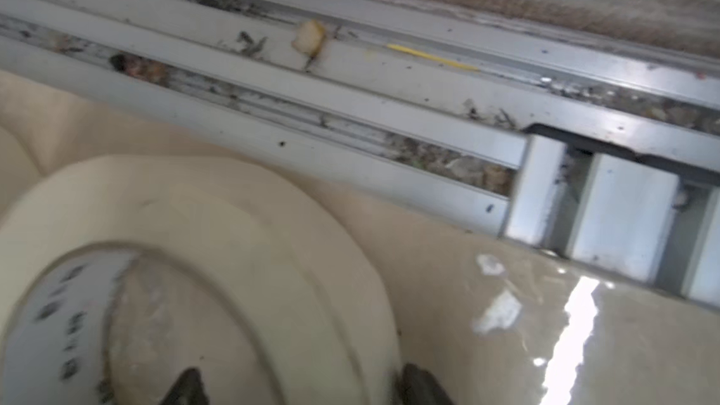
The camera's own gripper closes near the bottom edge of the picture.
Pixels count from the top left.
Aligning with the aluminium rail seen at <296, 89>. Lateral correction? Vertical correction (cm)?
In the plane at right angles to the fingers, the tool must move to align with the aluminium rail seen at <296, 89> by 0.4 cm to the left and 3.8 cm up.
Guess how far the aluminium rail seen at <296, 89> is from the lens. Report lengths in cm.
The picture puts the aluminium rail seen at <296, 89> at a depth of 15.7 cm.
